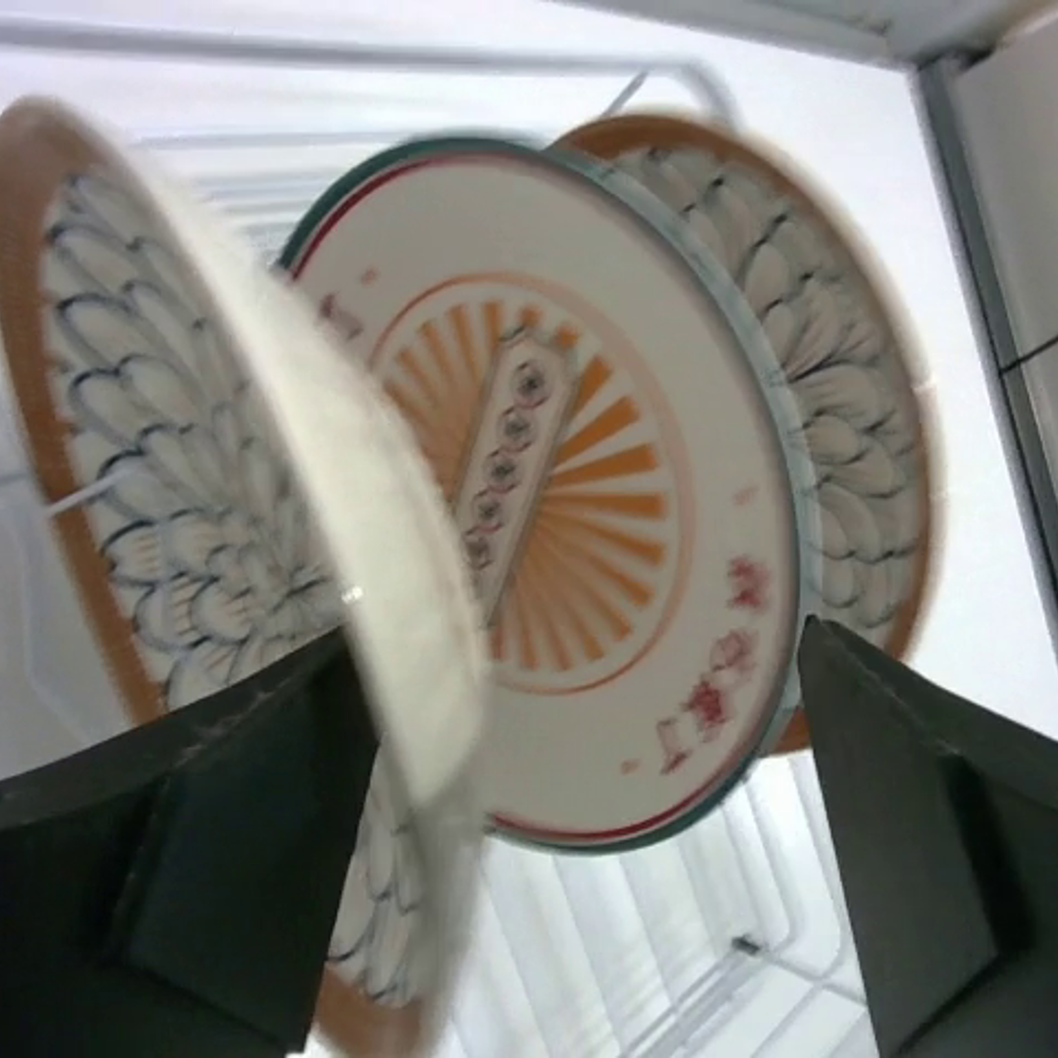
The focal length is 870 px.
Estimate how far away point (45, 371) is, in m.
0.219
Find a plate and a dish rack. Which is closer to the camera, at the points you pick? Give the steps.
Plate: pixel (591, 397), depth ≈ 22.2 cm
Dish rack: pixel (704, 942), depth ≈ 41.0 cm
Compare the depths: 22.2 < 41.0
Closer: plate
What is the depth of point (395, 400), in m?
0.256
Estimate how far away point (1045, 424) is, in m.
0.861
